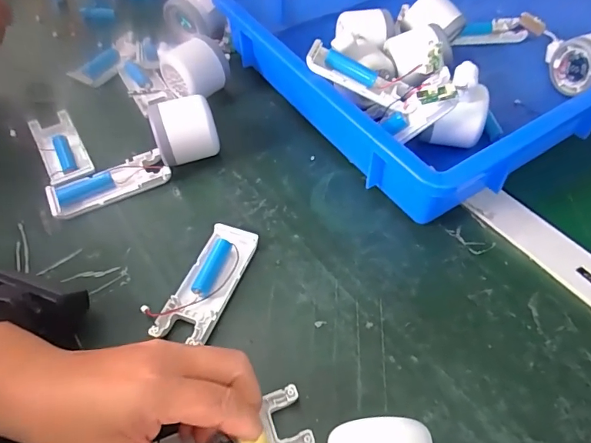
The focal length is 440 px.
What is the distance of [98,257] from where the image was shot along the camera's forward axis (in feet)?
1.206

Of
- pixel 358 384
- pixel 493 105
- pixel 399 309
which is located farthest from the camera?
pixel 493 105

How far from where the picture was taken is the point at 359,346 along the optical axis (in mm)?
316

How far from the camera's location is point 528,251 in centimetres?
35.6

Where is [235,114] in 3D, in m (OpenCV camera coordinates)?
(-0.066, -0.116, 0.478)

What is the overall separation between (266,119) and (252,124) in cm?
1.6

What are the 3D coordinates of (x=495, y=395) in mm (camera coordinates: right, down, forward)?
(135, 118, 290)

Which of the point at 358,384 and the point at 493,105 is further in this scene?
the point at 493,105

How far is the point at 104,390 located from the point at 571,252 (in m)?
0.349

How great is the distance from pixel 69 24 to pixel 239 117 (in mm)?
325

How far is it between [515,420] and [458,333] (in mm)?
65

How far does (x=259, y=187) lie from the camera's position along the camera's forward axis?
1.345 ft

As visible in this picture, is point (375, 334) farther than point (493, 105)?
No

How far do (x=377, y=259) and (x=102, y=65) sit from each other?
0.399 metres

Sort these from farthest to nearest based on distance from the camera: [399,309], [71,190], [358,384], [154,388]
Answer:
1. [71,190]
2. [399,309]
3. [358,384]
4. [154,388]

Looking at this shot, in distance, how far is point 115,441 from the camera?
222mm

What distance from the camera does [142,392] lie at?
22.2cm

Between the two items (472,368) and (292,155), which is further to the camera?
(292,155)

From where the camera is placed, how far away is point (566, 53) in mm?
446

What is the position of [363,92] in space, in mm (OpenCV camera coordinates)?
(61, -115, 387)

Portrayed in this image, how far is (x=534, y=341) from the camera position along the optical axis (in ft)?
1.018

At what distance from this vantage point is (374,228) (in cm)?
37.6

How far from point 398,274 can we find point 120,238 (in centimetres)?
23.7
